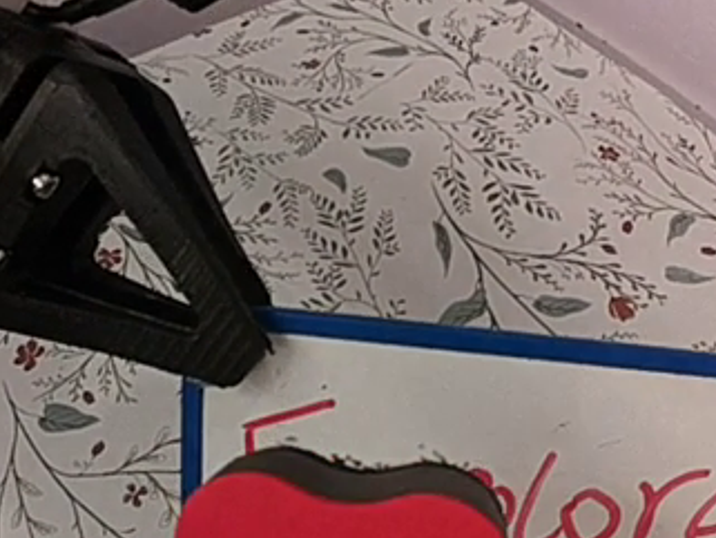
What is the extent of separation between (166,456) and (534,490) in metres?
0.218

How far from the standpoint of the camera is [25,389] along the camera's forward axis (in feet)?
1.217

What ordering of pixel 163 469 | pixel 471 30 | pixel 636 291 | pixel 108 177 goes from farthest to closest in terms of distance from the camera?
1. pixel 471 30
2. pixel 636 291
3. pixel 163 469
4. pixel 108 177

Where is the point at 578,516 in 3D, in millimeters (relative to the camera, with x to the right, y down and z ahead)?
(55, 60, 175)

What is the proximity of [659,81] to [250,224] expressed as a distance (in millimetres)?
326

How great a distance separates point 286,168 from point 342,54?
13.2cm

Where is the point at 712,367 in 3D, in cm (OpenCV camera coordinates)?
(8.5, 2.2, 16.7)

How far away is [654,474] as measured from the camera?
6.75 inches

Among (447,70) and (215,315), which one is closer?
(215,315)

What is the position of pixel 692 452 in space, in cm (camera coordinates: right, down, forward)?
(8.2, 4.3, 16.9)

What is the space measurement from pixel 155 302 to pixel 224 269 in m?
0.025

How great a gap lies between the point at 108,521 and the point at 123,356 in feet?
0.604

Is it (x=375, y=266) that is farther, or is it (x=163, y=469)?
(x=375, y=266)

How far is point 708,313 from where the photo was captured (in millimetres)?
390

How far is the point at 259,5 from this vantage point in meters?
0.655

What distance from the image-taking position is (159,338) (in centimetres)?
17.5

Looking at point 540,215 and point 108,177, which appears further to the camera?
point 540,215

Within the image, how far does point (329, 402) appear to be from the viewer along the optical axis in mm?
181

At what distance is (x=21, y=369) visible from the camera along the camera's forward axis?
37.9 cm

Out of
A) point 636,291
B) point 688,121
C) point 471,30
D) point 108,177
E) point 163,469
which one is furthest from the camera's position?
point 471,30

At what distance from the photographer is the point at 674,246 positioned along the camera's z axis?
423 millimetres

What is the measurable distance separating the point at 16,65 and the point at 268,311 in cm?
8.1

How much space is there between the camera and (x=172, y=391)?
1.210 ft
